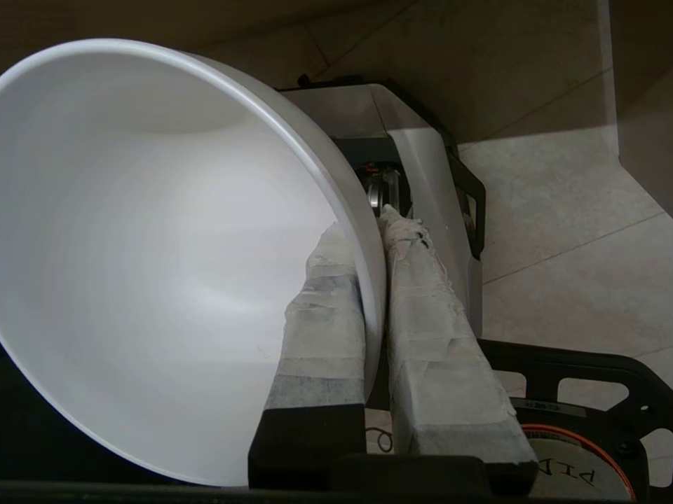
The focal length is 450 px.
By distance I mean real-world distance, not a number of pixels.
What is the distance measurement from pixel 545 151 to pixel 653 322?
1.537 ft

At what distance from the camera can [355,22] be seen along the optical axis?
2.929 feet

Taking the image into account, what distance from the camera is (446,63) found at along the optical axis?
2.903 feet

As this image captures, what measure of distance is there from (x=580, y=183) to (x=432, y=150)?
35.6 cm

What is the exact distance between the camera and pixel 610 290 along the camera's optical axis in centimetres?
99.6

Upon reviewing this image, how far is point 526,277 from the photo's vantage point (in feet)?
3.410

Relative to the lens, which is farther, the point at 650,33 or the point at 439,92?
the point at 439,92

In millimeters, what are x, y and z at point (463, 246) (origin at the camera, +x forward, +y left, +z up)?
(884, -248, 10)

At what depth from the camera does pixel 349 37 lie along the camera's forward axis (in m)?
0.908

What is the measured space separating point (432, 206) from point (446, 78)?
0.276 meters

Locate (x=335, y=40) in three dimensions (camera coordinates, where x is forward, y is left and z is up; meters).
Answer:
(0.919, 0.002, 0.431)

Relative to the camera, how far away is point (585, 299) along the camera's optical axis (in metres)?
1.020

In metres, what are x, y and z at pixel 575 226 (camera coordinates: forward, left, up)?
(0.958, -0.508, 0.055)

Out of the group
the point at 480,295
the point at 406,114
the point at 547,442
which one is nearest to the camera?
the point at 547,442

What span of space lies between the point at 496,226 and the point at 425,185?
0.284 metres

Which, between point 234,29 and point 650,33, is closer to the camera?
point 650,33

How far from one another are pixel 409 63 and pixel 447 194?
0.285m

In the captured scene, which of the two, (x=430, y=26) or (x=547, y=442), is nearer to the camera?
(x=547, y=442)

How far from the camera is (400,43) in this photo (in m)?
0.889

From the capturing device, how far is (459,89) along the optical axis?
90.0cm

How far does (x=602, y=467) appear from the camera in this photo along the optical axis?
0.759 ft

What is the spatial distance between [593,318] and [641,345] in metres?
0.124

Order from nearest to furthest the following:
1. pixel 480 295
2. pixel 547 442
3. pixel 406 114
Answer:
pixel 547 442 → pixel 406 114 → pixel 480 295
